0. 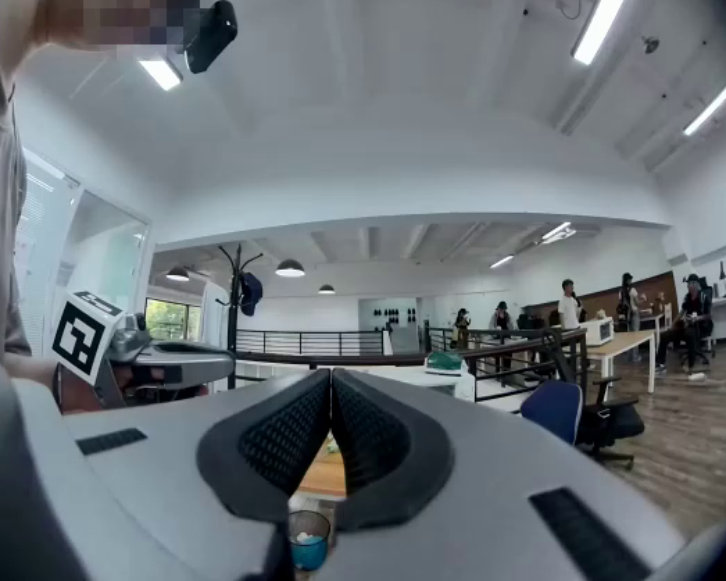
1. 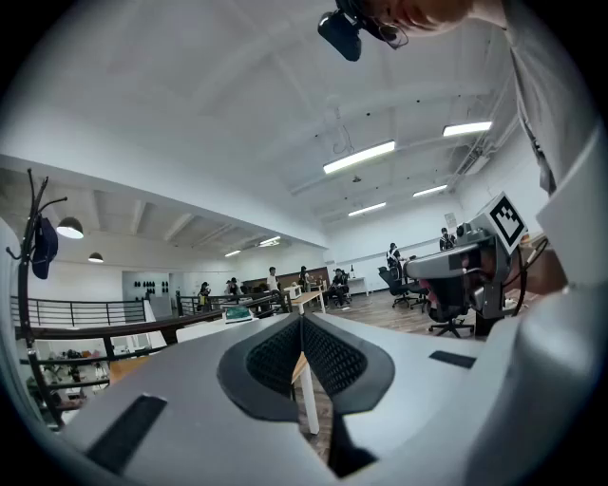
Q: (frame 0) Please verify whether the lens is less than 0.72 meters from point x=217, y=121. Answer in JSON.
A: {"answer": false}
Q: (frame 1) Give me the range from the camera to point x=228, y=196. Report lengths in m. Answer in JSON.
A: {"answer_m": 1.80}
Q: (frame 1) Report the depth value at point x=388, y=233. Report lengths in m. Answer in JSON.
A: {"answer_m": 4.84}
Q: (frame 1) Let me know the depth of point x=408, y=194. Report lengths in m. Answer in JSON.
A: {"answer_m": 4.35}
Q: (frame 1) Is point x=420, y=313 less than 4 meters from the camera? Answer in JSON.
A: {"answer": true}
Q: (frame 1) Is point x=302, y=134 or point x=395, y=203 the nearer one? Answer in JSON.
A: {"answer": "point x=302, y=134"}
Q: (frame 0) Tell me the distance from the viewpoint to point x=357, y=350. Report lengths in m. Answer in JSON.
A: {"answer_m": 6.34}
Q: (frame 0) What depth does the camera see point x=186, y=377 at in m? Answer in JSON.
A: {"answer_m": 0.15}
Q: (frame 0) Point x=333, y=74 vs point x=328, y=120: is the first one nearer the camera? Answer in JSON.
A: {"answer": true}
